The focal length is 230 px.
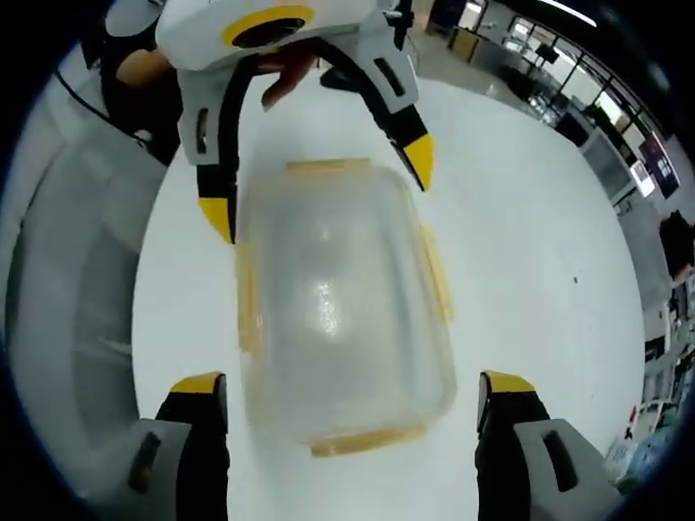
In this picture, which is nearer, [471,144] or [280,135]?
[280,135]

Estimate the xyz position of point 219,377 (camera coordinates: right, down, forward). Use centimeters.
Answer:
(-6.4, 5.4, 9.0)

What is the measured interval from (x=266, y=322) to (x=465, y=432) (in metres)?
0.212

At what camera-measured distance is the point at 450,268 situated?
0.212 meters

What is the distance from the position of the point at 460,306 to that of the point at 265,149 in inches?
11.19

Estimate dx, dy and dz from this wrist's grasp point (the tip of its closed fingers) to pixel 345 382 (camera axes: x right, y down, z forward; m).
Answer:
(-0.015, 0.038, 0.041)

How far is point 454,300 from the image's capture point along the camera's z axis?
7.93 inches

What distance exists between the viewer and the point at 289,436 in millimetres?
147

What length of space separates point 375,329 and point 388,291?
3.5 cm

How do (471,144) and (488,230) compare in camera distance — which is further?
(471,144)

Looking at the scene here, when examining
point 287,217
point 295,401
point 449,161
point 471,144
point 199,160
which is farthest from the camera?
point 471,144

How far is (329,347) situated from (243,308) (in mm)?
80

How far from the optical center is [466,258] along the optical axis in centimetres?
21.8

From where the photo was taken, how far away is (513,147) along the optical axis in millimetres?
323

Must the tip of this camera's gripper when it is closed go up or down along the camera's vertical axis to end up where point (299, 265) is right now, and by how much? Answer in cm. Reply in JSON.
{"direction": "up", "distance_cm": 5.6}

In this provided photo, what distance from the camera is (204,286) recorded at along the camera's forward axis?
183 millimetres

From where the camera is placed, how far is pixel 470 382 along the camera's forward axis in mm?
175

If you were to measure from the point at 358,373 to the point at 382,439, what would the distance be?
2.55 inches

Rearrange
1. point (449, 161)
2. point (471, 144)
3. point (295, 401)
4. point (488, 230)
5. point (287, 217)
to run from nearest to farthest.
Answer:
point (295, 401) < point (287, 217) < point (488, 230) < point (449, 161) < point (471, 144)

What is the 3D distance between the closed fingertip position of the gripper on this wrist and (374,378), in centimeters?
5.7

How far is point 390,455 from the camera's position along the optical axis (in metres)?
0.147

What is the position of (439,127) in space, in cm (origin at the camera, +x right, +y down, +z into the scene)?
(14.1, -22.2, 30.0)

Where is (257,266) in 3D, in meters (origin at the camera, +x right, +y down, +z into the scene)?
(-0.083, 0.000, 0.194)

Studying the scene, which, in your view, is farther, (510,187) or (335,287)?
(510,187)

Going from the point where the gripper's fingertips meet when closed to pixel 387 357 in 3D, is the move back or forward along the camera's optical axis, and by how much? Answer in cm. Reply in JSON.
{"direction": "forward", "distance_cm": 5.1}

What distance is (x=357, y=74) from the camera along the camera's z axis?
8.9cm

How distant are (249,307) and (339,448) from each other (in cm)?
14.4
